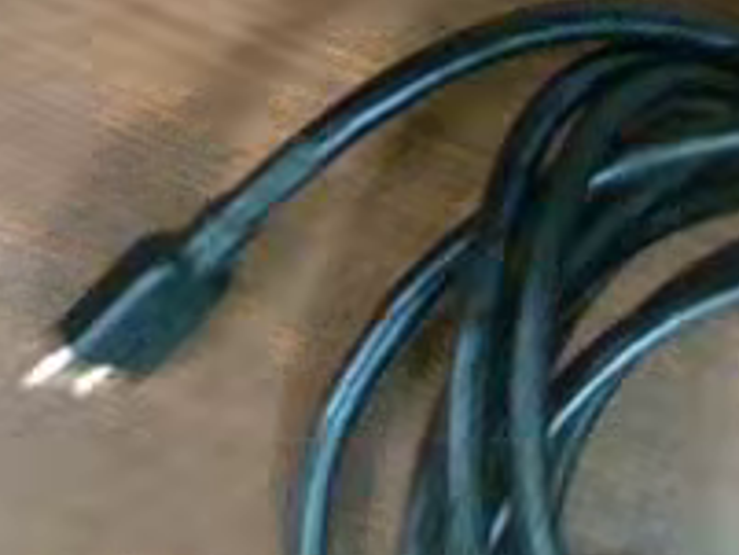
Depth estimate for the small plug near [123, 314], please. Use a full sentence.

The camera is separated from the small plug near [123, 314] by 0.165 m.

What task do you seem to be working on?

Possibly handling or coiling a cable

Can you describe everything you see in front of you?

A black power cord lies loosely coiled on a brownish surface, with its loops gathered toward the right. One end stretches out to the left and finishes in a plug with shiny metal prongs. The view is quite blurry.

Range to point [126, 53]? Use a full sentence.

From where the picture was taken, point [126, 53] is about 0.173 m away.

distance from camera to point [108, 90]? Use a full sentence.

Relative to the camera, point [108, 90] sits at a depth of 0.174 m.

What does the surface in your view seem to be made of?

Probably wood

